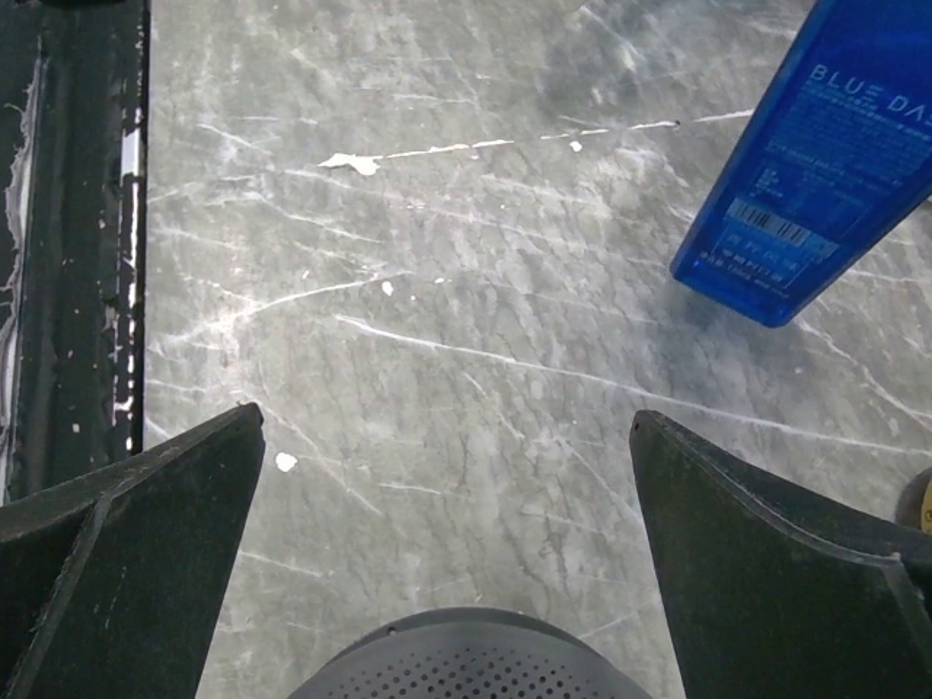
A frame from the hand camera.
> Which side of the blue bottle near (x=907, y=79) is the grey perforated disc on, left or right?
left
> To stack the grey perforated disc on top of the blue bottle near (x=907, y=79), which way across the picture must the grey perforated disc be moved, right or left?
right
